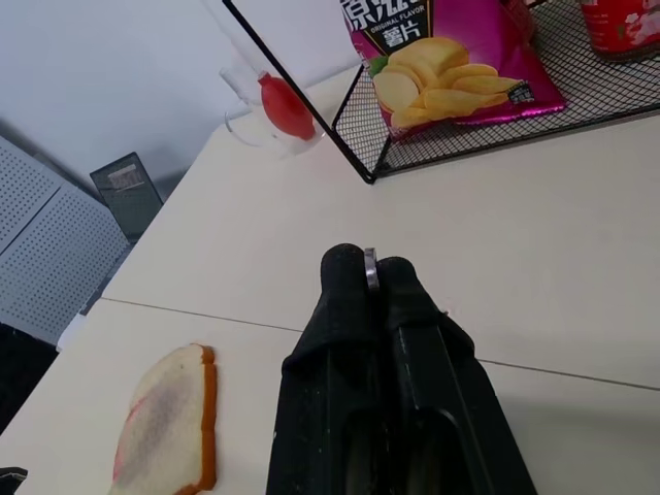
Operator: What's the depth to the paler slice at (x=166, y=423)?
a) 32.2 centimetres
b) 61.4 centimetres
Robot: a) 32.2 centimetres
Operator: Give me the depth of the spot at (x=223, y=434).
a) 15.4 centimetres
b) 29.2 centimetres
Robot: b) 29.2 centimetres
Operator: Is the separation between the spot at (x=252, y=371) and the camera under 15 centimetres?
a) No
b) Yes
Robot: a) No
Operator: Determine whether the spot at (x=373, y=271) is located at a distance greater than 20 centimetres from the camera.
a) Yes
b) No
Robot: b) No
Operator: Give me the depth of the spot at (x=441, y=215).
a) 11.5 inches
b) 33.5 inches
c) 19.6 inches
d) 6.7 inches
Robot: a) 11.5 inches
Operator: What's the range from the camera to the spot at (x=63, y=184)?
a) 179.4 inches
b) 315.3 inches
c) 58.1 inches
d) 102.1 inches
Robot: c) 58.1 inches
